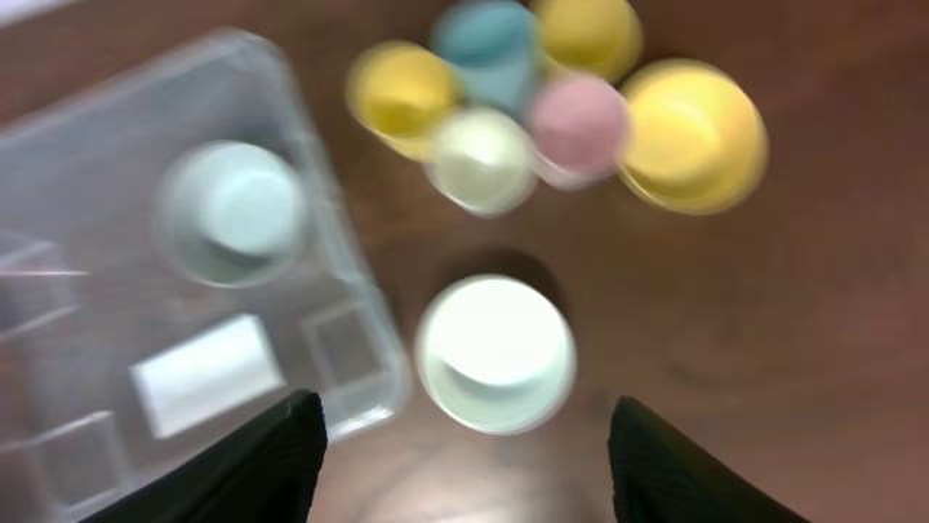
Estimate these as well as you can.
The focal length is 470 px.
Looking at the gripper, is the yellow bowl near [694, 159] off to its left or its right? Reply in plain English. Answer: To grasp the yellow bowl near [694, 159], the jaws have to slide right.
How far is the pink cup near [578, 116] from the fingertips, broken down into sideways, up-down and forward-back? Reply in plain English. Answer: For the tool tip to get to the pink cup near [578, 116], move it 3.4in to the right, 0.9in up and 11.7in forward.
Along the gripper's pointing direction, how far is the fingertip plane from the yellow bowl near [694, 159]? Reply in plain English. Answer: Counting only the direction the gripper points, the yellow bowl near [694, 159] is ahead of the jaw tips by 13.8in.
